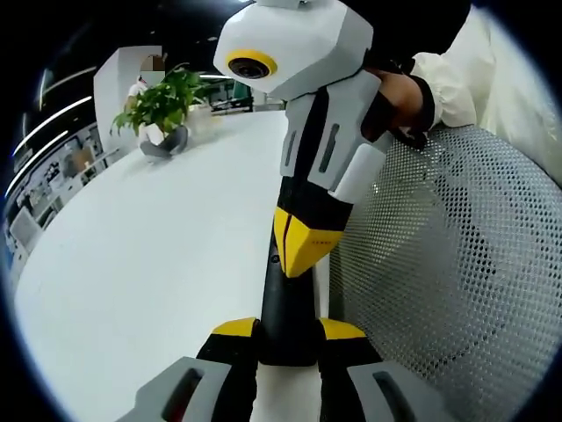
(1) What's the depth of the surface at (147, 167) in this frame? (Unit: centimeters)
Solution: 42.2
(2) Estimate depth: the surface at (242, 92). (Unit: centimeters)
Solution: 132.1
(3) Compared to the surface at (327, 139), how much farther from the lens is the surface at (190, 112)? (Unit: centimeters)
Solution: 36.9
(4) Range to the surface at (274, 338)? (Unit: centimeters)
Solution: 9.4
